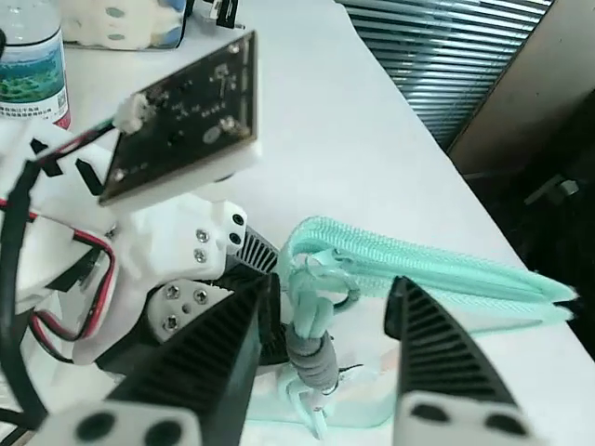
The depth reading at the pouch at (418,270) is 150 mm.
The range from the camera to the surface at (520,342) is 436 mm.
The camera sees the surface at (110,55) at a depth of 443 mm.
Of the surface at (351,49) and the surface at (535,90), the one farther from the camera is the surface at (535,90).
